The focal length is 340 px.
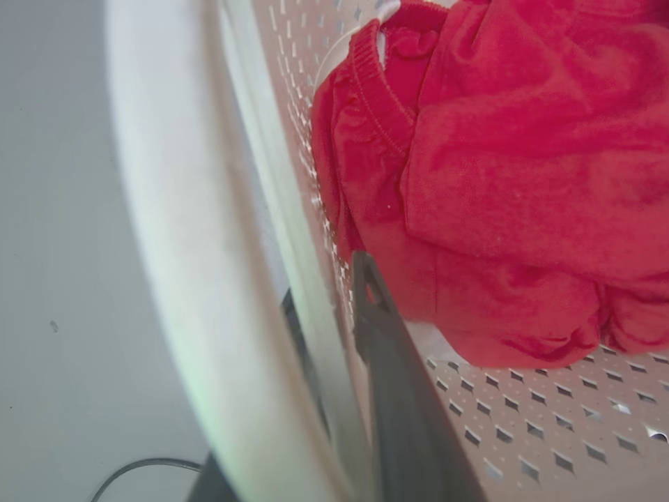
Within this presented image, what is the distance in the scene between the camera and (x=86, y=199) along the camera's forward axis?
400mm

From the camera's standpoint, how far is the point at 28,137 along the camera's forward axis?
1.342 feet

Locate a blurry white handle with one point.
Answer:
[181, 279]

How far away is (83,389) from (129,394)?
61 millimetres

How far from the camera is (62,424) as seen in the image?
16.40 inches

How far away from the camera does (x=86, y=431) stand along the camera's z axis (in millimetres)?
416

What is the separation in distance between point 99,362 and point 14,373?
11.1 centimetres

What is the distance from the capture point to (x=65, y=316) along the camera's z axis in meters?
0.40

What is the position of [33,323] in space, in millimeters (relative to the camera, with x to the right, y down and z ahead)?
(-355, 85, 405)

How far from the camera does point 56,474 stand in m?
0.42

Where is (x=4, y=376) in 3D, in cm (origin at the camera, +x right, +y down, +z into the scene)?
(-39.9, 15.2, 41.1)

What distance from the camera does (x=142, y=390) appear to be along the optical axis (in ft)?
1.30

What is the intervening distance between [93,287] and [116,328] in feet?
0.18

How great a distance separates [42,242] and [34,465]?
27.8cm

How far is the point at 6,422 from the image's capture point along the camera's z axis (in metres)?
0.42
